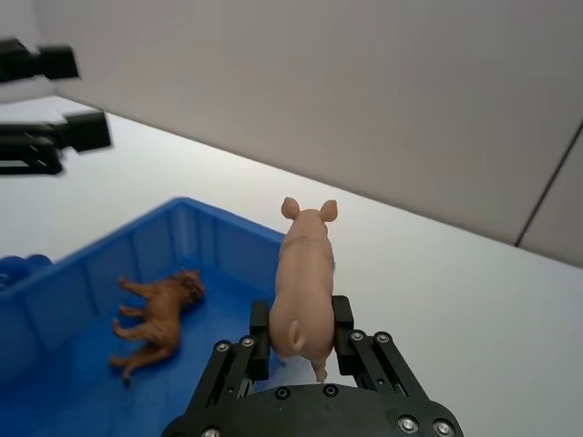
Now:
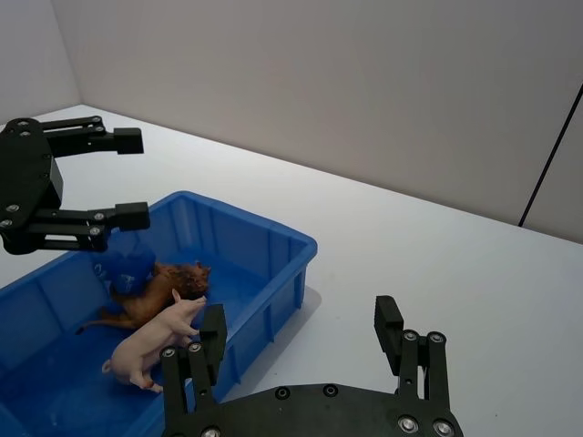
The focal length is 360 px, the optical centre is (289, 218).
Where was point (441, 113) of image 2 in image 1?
[446, 131]
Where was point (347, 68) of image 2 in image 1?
[353, 80]
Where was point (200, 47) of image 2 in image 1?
[198, 48]
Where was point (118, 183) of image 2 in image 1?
[104, 185]
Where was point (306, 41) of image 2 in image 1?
[312, 49]
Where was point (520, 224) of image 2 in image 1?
[517, 244]
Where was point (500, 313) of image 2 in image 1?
[509, 336]
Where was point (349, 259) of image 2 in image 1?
[354, 276]
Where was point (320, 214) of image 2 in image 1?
hidden
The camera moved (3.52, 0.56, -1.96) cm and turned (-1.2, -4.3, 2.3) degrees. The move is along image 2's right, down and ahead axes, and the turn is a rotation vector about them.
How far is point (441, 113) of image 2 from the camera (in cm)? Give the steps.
In image 1: (446, 131)
Lens distortion: small
Corrected for the turn = (446, 131) rotated by (1.2, 4.3, -2.3) degrees = (476, 113)
Shift in x = 476 - 441 = 35 px
Pixels from centre = 476 - 289 = 187 px
Depth = (focal length * move right - pixels from centre * move ahead) / shift = (360 * 3.52 - 187 * (-1.96)) / 35 = (1267.2 - (-366.52)) / 35 = 1633.72 / 35 = 46.7 cm
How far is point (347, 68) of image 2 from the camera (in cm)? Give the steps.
In image 1: (353, 80)
Lens distortion: small
Corrected for the turn = (353, 80) rotated by (1.2, 4.3, -2.3) degrees = (376, 66)
Shift in x = 376 - 347 = 29 px
Pixels from centre = 376 - 289 = 87 px
Depth = (focal length * move right - pixels from centre * move ahead) / shift = (360 * 3.52 - 87 * (-1.96)) / 29 = (1267.2 - (-170.52)) / 29 = 1437.72 / 29 = 49.6 cm
